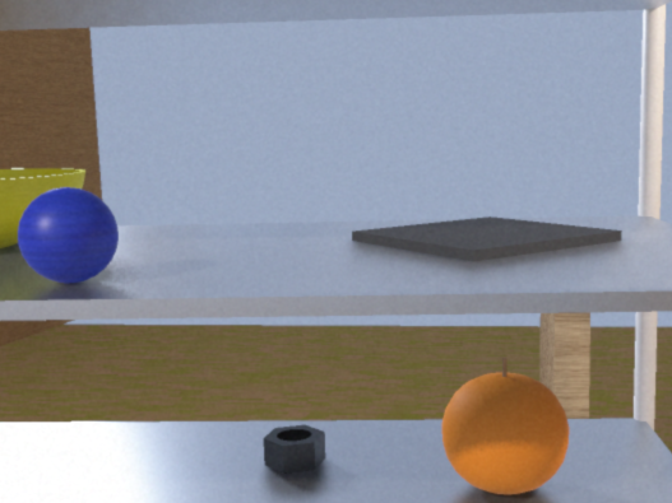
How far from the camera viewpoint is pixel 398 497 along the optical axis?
47.1 centimetres

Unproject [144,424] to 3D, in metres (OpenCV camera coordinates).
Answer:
(-0.130, 0.118, 0.604)

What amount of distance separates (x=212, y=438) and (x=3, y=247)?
0.18 m

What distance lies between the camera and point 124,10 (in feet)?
1.63

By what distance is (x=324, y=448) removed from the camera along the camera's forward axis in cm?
52.8

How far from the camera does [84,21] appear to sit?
539 millimetres

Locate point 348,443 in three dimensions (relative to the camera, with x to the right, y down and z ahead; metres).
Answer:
(0.008, 0.121, 0.554)

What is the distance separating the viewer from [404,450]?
1.770ft

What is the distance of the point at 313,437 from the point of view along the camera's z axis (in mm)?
519

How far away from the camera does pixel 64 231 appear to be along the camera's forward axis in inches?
13.85

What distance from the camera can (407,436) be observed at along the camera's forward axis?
1.849ft

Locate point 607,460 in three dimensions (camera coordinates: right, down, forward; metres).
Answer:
(0.160, 0.123, 0.511)

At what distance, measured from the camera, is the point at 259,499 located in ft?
1.56
